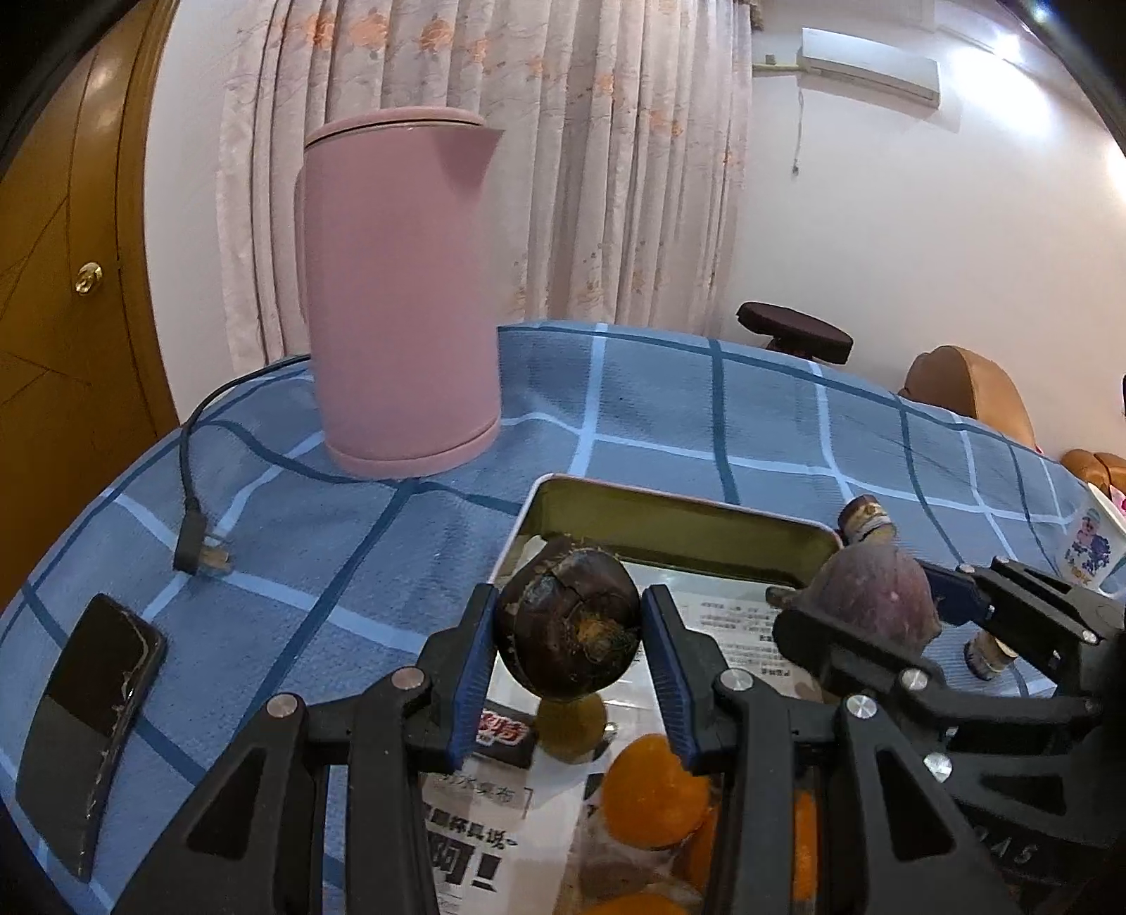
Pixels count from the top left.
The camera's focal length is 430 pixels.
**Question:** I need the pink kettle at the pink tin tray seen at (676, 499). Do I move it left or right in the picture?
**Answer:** Right.

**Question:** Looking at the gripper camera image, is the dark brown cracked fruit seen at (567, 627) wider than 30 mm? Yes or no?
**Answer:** Yes.

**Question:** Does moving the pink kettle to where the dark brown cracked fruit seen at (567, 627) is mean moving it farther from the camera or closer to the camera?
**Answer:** Closer.

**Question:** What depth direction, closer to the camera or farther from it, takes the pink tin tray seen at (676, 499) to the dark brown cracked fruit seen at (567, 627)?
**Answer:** Closer.

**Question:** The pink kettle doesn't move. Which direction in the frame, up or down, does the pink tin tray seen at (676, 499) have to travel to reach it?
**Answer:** Up.

